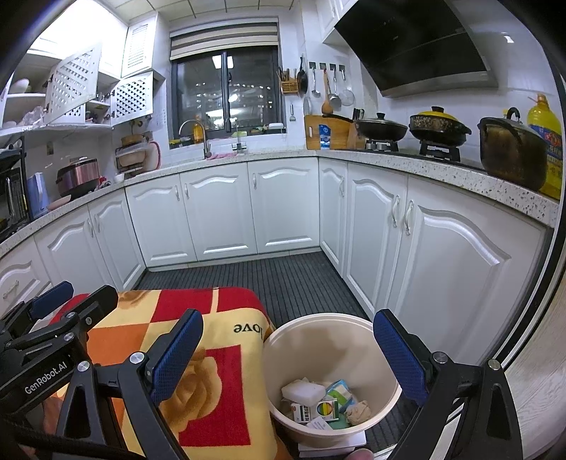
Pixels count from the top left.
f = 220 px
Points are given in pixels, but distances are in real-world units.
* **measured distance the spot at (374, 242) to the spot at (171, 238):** 133.3 cm
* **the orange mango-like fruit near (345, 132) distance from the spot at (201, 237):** not in this picture
